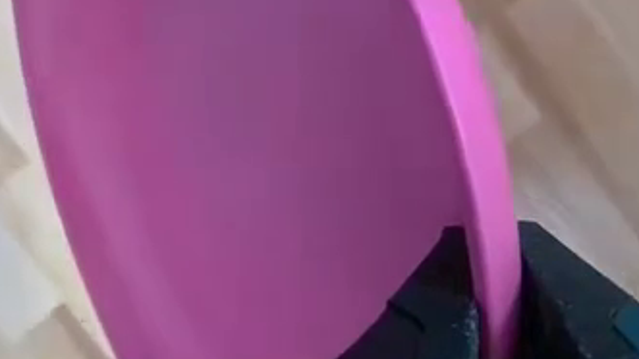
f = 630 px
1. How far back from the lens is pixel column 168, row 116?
About 18.3 centimetres.
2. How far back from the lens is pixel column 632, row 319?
About 6.7 centimetres.
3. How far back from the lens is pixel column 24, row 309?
About 38.5 centimetres.
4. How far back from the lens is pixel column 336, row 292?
About 14.9 centimetres.
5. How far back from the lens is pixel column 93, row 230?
About 21.1 centimetres.
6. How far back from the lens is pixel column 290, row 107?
About 14.7 centimetres.
